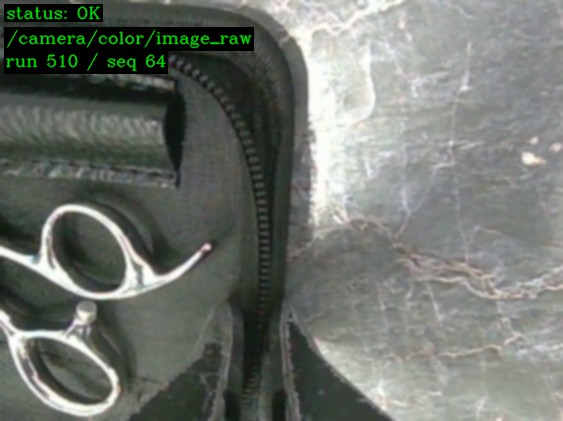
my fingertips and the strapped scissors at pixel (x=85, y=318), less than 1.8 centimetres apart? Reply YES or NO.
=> NO
